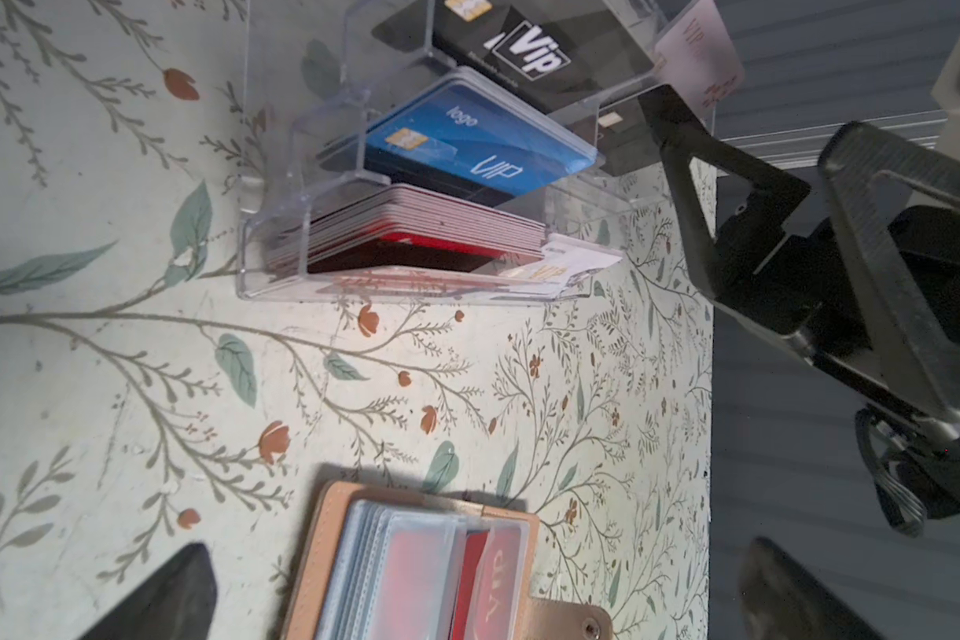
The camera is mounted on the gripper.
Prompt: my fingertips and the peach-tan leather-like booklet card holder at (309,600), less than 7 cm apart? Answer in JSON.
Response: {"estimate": false}

